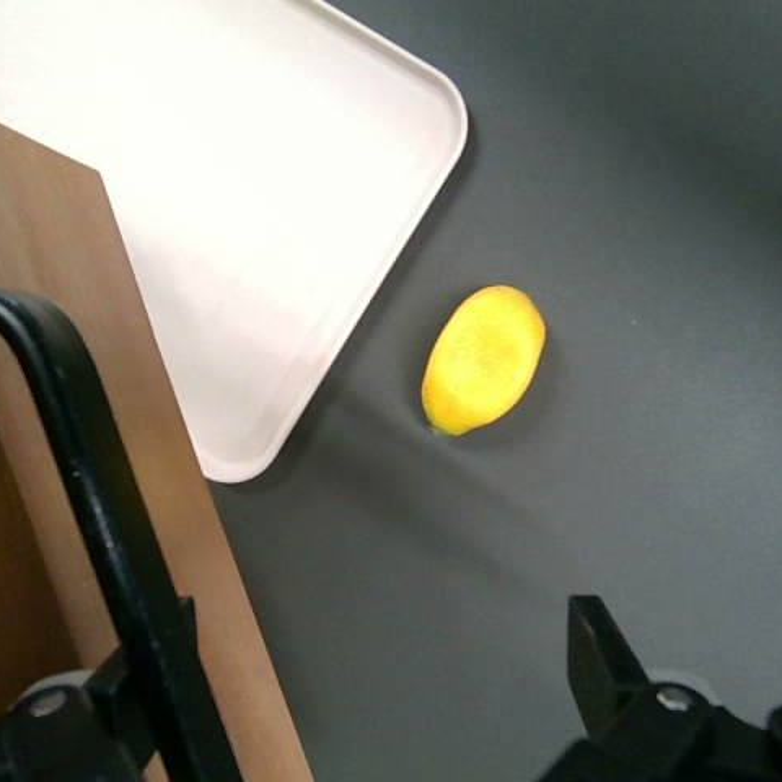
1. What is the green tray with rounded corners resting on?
The tray is white, on a dark grey surface.
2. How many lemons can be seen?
There is one lemon.
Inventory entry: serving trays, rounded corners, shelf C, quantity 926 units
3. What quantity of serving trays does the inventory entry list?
The entry lists 926 units.
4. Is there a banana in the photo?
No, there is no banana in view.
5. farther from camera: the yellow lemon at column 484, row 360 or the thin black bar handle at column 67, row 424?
The yellow lemon
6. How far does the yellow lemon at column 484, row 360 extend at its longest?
85 mm
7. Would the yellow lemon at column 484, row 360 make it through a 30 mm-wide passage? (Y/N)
N
